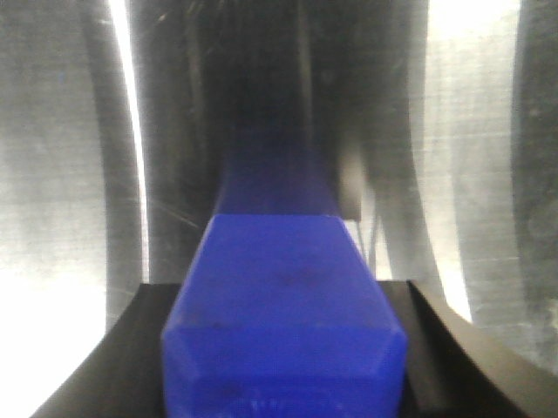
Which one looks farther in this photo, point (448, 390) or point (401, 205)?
point (401, 205)

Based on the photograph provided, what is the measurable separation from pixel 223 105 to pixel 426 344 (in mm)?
93

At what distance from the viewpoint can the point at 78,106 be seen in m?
0.138

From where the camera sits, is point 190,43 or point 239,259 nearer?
point 239,259

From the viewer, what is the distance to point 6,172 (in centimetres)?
14.2

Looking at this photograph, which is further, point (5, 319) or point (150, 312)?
point (5, 319)

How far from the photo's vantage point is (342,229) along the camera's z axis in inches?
4.93

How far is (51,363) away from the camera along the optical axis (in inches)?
6.39

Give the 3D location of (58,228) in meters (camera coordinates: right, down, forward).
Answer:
(-0.075, 0.011, 0.149)

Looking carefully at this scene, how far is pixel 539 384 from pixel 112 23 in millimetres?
138

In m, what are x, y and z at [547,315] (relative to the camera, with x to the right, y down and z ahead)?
(0.099, 0.045, 0.160)

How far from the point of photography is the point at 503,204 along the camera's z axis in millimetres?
150

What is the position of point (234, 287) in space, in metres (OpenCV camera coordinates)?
(-0.008, 0.018, 0.083)

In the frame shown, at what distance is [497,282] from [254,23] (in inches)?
4.87

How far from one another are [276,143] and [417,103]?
0.047 metres

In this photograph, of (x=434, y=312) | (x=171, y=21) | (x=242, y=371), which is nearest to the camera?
(x=242, y=371)

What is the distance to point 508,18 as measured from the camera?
0.134 m

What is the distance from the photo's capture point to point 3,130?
0.139 m

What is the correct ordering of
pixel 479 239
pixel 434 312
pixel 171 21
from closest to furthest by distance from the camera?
pixel 434 312
pixel 171 21
pixel 479 239

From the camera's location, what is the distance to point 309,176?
146 mm

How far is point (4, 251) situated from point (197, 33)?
0.328ft

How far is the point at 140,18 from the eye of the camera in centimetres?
13.2

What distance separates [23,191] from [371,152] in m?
0.117
